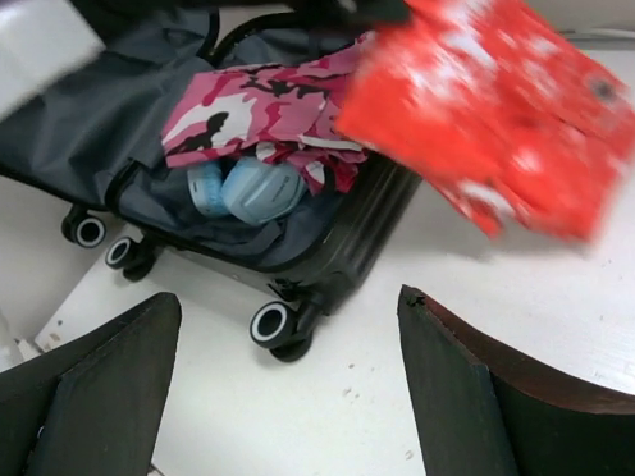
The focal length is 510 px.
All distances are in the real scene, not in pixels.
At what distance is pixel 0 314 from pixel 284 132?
0.345 meters

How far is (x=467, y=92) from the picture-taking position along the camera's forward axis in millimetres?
473

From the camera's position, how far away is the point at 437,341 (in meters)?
0.107

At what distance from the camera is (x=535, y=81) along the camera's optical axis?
0.504 metres

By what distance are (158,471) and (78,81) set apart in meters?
0.577

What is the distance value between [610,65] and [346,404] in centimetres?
50.5

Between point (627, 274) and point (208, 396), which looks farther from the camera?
point (208, 396)

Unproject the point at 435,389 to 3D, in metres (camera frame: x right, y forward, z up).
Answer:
(0.025, 0.109, -0.033)

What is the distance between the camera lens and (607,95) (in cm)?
51.9

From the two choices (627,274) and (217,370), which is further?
(217,370)

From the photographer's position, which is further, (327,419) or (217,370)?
(217,370)

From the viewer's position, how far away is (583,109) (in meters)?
0.515

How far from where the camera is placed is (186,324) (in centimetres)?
67.5

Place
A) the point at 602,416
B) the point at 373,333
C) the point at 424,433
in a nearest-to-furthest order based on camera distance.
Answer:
the point at 602,416, the point at 424,433, the point at 373,333

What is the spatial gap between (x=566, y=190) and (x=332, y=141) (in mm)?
251

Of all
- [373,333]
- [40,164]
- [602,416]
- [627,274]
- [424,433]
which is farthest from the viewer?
[40,164]

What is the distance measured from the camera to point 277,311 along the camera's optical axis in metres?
0.560

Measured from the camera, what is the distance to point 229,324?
2.106 feet

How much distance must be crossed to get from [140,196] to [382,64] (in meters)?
0.450

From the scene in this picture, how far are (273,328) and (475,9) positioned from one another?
14.85 inches

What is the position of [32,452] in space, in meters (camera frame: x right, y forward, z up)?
(-0.040, 0.070, -0.030)

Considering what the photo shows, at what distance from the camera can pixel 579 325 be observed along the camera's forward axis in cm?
46.0

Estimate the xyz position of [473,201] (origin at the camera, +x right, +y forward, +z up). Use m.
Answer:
(0.143, 0.470, 0.034)
